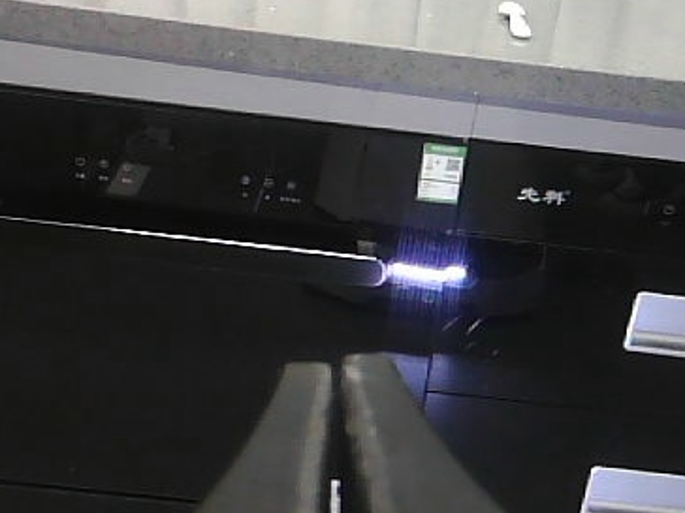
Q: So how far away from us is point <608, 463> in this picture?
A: 114.9 cm
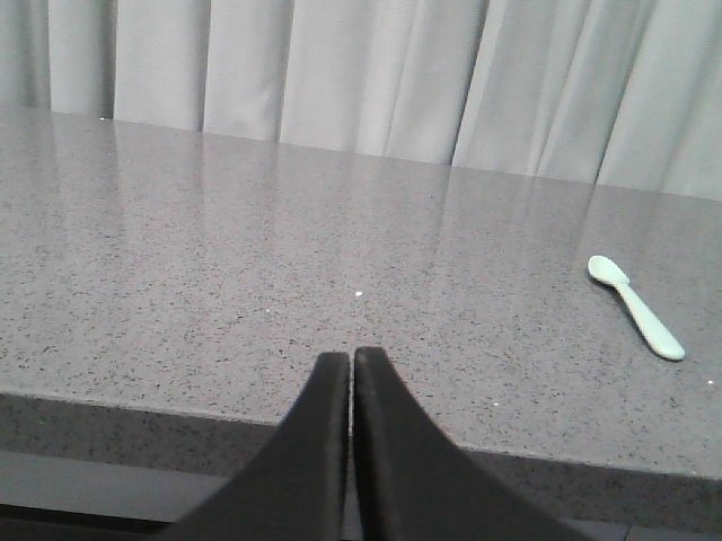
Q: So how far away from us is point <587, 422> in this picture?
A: 31.5 cm
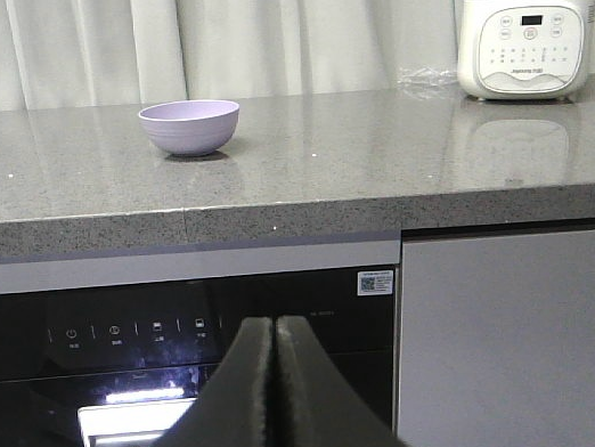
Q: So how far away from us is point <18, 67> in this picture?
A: 112.3 cm
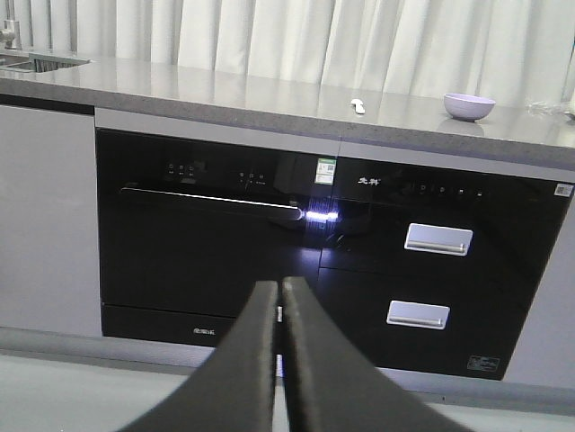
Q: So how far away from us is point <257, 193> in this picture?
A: 112.7 cm
